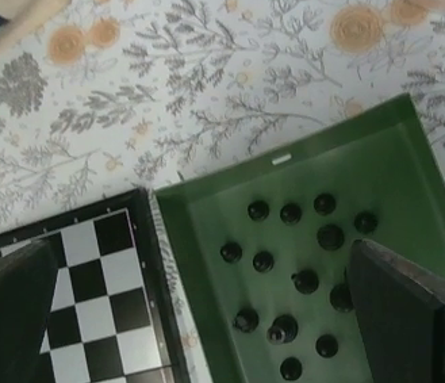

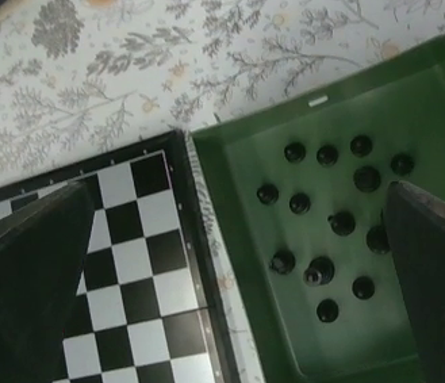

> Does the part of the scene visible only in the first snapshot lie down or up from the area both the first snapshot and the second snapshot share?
Up.
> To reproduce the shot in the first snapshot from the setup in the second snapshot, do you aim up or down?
Up.
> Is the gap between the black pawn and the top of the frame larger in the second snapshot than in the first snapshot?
No.
